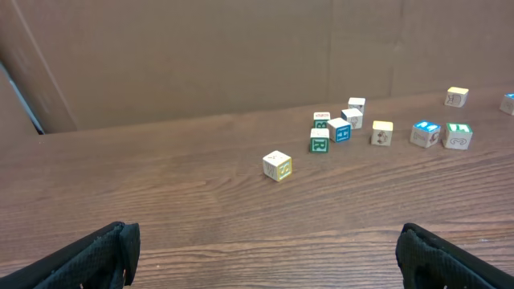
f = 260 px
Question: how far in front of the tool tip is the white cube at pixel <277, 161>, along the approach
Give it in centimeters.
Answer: 25.9

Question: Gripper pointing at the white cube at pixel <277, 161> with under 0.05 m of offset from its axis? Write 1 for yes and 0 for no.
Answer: 0

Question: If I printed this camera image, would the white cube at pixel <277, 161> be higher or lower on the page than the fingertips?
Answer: higher

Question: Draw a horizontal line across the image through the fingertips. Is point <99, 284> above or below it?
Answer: below

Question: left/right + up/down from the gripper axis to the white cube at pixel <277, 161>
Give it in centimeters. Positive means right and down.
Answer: (2.8, 11.6)

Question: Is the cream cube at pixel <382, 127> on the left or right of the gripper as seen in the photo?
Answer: right

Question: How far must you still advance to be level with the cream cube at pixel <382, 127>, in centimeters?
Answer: 33.0

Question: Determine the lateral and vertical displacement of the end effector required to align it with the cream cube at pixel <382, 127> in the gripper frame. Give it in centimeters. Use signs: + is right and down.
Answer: (20.7, 9.1)

